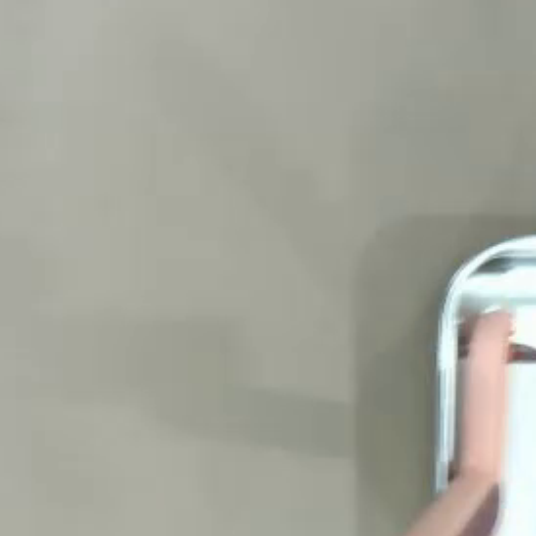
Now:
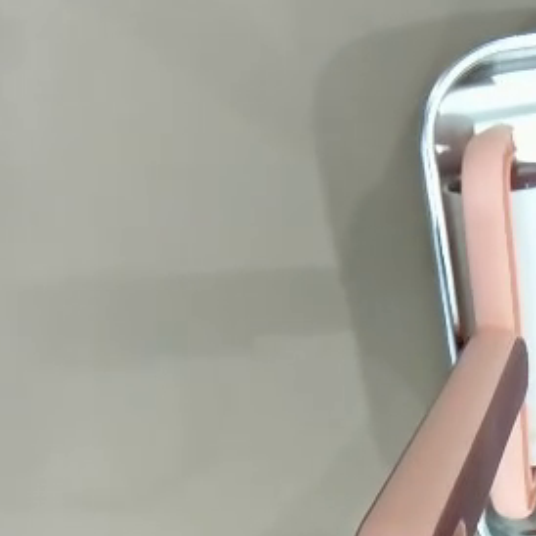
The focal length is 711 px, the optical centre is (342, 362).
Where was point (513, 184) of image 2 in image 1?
[508, 359]
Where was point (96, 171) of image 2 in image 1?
[167, 279]
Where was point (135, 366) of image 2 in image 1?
[160, 454]
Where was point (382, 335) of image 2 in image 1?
[378, 471]
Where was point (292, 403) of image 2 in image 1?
[288, 516]
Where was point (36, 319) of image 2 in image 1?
[82, 393]
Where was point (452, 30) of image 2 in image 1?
[484, 223]
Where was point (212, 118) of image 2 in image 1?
[273, 258]
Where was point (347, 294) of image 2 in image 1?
[355, 430]
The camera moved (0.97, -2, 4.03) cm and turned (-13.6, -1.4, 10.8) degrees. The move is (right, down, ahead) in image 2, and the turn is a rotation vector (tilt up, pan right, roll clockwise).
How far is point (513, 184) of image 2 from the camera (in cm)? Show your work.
In image 1: (508, 359)
Lens distortion: too large to triangulate
Depth by eye ≈ 21.3 cm
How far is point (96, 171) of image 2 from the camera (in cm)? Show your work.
In image 1: (167, 279)
Lens distortion: too large to triangulate
Depth by eye ≈ 24.1 cm
